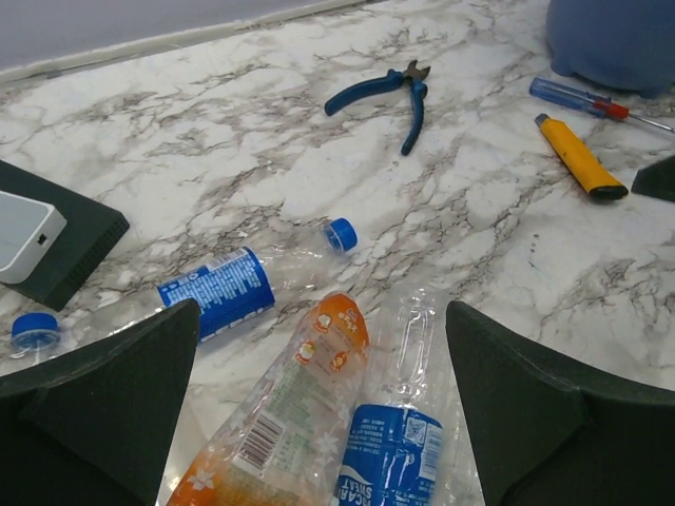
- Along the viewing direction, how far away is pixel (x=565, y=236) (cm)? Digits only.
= 42.6
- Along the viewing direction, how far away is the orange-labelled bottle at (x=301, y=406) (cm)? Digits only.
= 26.6
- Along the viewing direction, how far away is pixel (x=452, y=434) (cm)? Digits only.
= 32.6
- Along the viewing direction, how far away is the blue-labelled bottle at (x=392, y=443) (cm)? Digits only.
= 26.4
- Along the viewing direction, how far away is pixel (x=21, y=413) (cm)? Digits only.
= 6.6
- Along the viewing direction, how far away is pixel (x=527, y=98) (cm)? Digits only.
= 52.8
